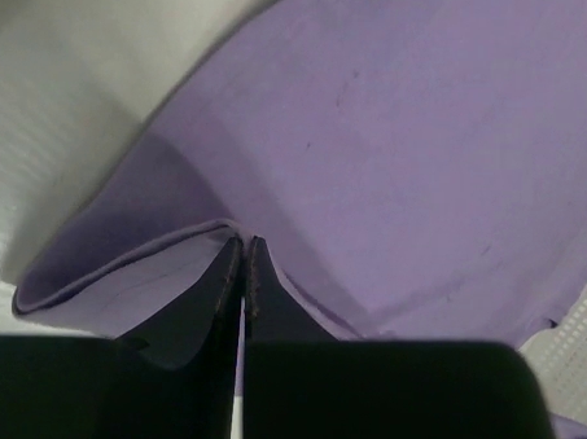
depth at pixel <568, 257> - 0.587 meters
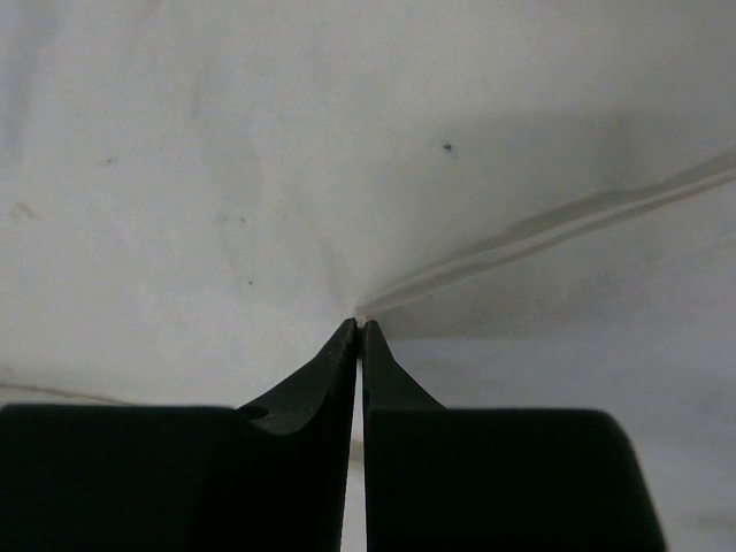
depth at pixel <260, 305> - 0.162 meters
